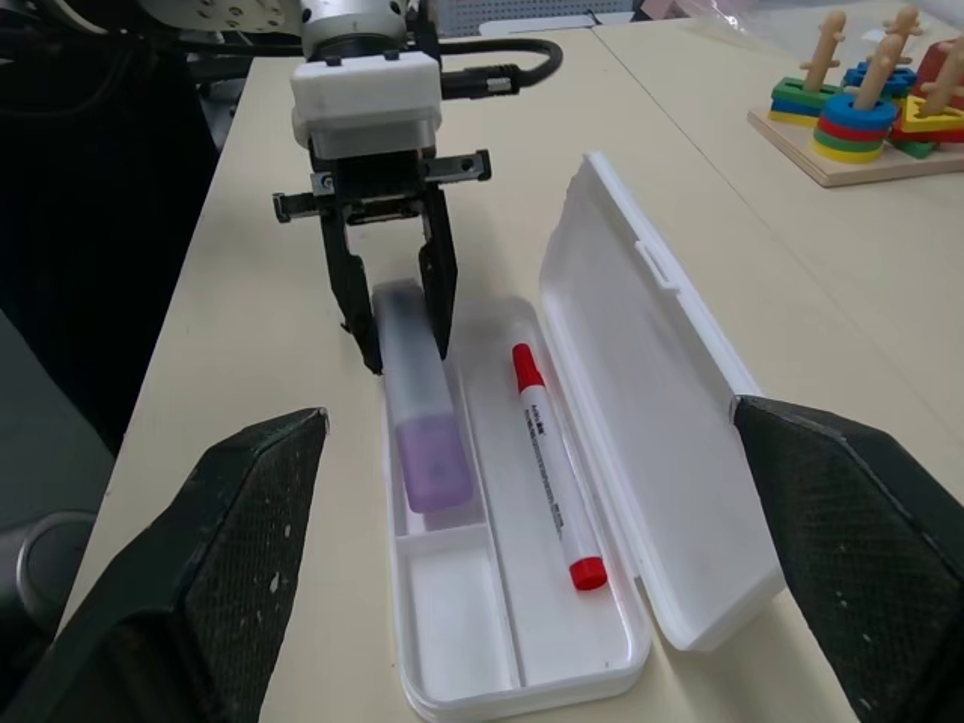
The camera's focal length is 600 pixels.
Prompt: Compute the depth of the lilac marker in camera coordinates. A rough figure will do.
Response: 243 mm

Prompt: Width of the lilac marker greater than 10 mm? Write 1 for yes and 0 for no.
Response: 1

